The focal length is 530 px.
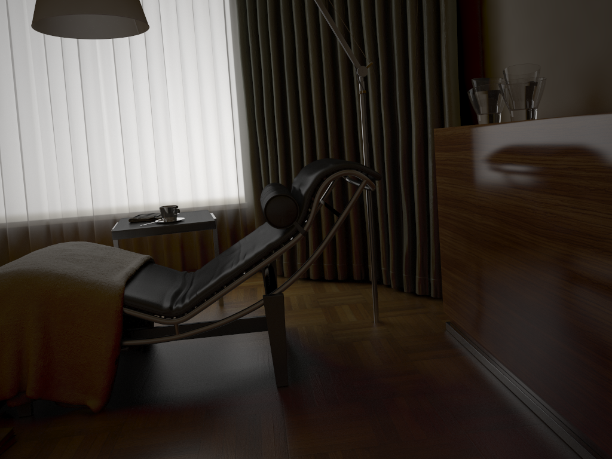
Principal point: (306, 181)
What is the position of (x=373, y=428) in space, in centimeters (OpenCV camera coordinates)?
(21, 75, 160)

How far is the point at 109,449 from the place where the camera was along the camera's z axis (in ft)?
5.22

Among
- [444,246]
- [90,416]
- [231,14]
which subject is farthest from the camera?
[231,14]

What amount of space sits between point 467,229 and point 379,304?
94cm

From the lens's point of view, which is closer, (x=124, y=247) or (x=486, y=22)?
(x=486, y=22)

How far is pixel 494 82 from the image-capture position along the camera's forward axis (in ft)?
6.69

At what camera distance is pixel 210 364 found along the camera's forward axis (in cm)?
217

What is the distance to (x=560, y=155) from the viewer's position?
4.45ft

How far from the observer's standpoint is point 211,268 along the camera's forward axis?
2.25 m

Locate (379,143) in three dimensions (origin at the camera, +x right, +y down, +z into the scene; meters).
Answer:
(0.42, -0.22, 3.00)

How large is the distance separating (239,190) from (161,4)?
137 cm

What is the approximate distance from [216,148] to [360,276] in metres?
1.34

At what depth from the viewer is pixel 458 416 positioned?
1.64 metres

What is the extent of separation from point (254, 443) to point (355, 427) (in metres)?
0.31

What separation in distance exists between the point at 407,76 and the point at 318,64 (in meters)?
0.60

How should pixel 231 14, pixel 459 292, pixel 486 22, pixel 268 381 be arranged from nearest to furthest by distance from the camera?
1. pixel 268 381
2. pixel 459 292
3. pixel 486 22
4. pixel 231 14

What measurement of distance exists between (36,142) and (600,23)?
3337mm

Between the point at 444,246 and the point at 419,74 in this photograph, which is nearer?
the point at 444,246

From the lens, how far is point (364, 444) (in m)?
1.52

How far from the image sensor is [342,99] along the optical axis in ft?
10.2

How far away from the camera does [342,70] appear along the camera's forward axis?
309 cm

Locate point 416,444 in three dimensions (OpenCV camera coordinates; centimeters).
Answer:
(32, 75, 150)

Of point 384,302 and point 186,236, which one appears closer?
point 384,302
